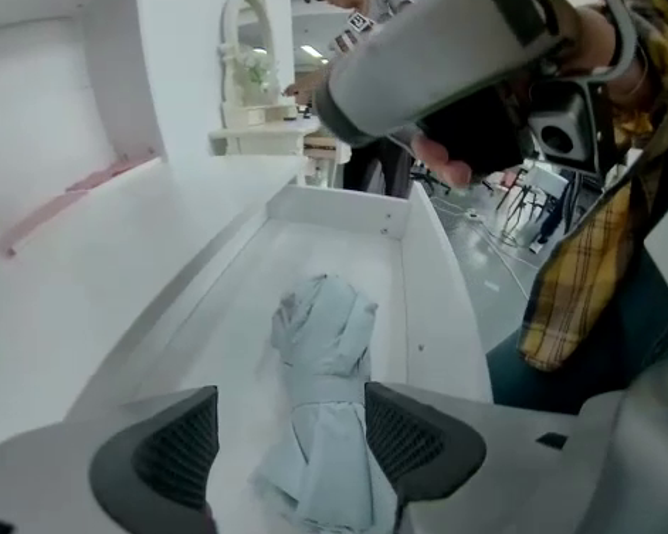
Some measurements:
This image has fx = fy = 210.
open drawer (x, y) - (353, 210)
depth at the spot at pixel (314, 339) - 17 cm
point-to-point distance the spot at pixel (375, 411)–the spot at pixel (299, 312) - 12 cm
